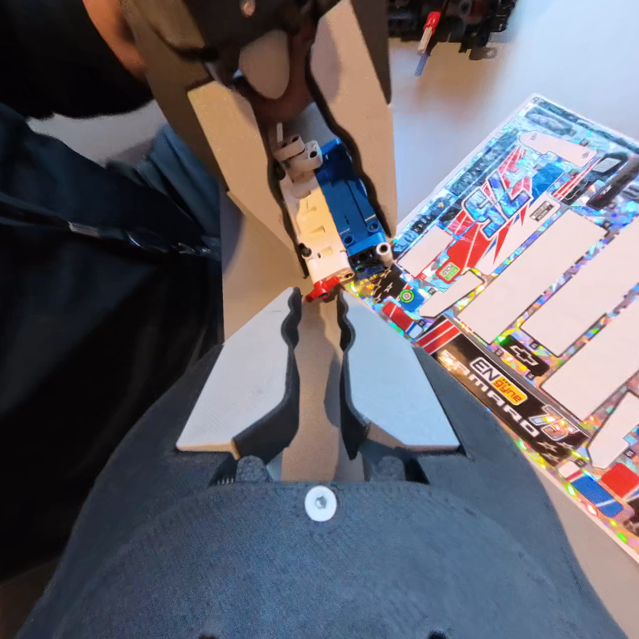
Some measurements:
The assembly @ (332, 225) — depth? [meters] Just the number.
0.167
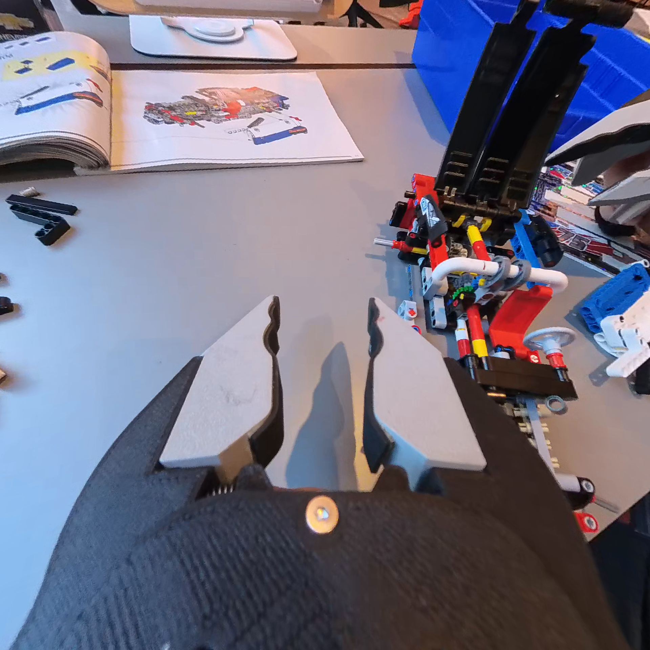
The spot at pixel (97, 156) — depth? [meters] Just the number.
0.228
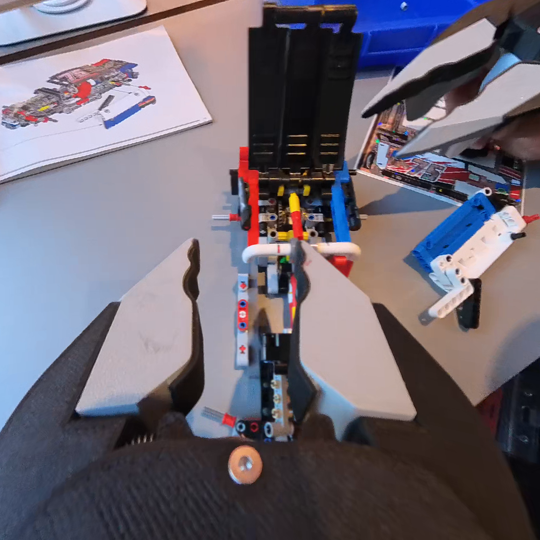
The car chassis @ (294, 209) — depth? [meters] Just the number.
0.218
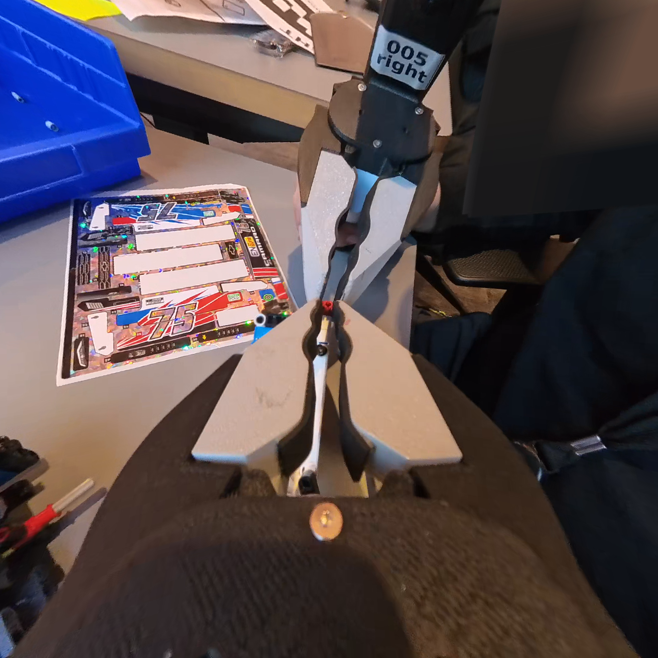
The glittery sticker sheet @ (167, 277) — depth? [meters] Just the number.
0.228
